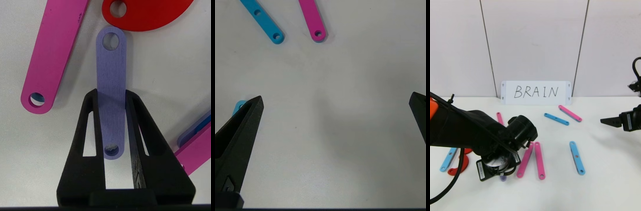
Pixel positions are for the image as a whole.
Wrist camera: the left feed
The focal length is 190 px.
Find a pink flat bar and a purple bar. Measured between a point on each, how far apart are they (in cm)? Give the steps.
Pink flat bar: pixel (52, 52), depth ≈ 10.6 cm
Purple bar: pixel (110, 88), depth ≈ 11.3 cm
Gap in the image plane ≈ 3.8 cm
Depth gap = 11.3 - 10.6 = 0.7 cm
Straight-line distance = √(gap in the image plane² + depth gap²) = √(3.8² + 0.7²) = 3.9 cm
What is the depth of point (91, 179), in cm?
6.9
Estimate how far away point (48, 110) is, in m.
0.117
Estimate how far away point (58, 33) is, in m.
0.103
